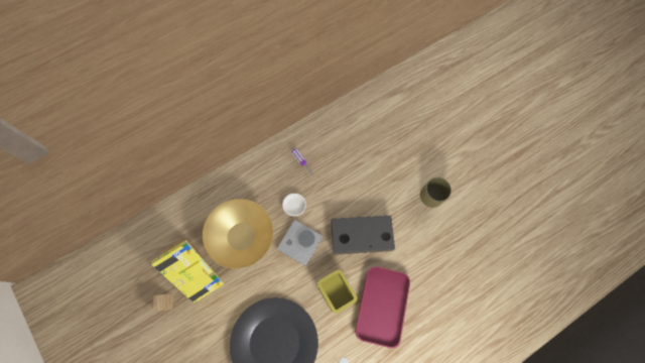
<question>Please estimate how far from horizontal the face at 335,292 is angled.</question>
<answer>0 deg</answer>
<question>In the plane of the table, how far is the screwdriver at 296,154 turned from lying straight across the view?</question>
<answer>53 deg</answer>
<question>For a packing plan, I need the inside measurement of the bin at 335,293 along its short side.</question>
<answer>5 centimeters</answer>
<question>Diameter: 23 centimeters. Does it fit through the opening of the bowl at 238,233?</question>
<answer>No</answer>
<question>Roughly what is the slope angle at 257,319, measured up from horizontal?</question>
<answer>18 deg</answer>
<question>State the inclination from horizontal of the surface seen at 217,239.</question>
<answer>41 deg</answer>
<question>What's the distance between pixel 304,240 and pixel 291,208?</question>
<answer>9 centimeters</answer>
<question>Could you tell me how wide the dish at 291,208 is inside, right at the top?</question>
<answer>5 centimeters</answer>
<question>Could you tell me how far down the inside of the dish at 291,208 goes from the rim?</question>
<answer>1 centimeter</answer>
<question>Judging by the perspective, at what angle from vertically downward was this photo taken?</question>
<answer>17 deg</answer>
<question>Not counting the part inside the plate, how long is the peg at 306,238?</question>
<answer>1 centimeter</answer>
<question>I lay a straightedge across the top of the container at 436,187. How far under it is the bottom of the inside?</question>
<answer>5 centimeters</answer>
